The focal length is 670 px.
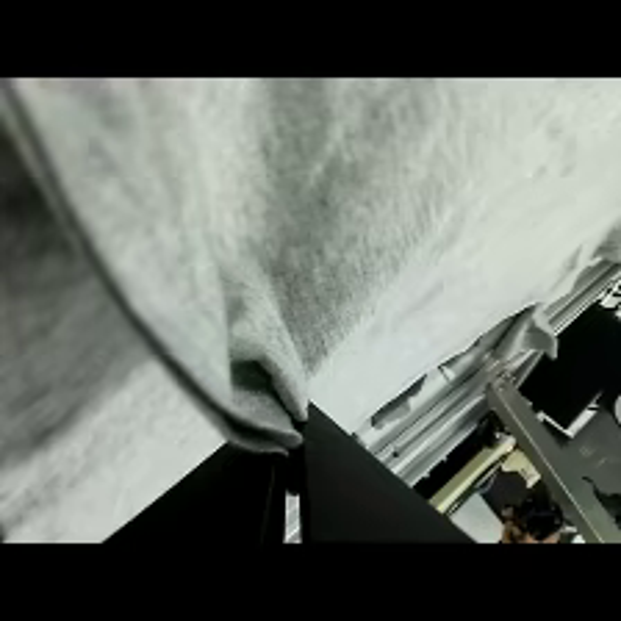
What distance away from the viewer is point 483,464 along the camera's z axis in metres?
0.966

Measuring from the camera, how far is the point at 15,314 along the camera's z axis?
0.481 feet

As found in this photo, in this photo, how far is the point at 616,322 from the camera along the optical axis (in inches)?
29.46

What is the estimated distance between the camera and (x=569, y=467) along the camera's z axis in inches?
23.58

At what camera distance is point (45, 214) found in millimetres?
133

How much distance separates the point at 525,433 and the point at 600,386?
0.178 meters

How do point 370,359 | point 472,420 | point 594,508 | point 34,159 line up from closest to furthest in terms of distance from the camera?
point 34,159
point 370,359
point 594,508
point 472,420

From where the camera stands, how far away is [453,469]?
0.929 m

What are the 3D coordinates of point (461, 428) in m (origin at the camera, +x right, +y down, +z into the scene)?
(0.196, 0.122, 0.757)

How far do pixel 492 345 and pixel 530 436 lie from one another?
93 mm

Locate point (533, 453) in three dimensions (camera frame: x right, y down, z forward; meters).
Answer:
(0.220, 0.119, 0.599)

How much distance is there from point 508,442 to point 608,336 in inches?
12.92

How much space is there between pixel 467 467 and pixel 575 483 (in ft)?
1.192

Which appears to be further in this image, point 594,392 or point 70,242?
point 594,392

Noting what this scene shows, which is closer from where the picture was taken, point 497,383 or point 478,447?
point 497,383

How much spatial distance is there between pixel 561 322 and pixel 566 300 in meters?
0.027

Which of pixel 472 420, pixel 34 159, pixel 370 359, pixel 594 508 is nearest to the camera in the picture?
pixel 34 159

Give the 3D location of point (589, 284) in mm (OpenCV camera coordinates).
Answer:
(341, -43, 758)

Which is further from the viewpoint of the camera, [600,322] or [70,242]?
[600,322]

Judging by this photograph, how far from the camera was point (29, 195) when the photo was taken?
127 millimetres

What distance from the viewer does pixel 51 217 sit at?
0.441 feet

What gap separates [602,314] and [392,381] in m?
0.458

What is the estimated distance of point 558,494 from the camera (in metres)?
0.580
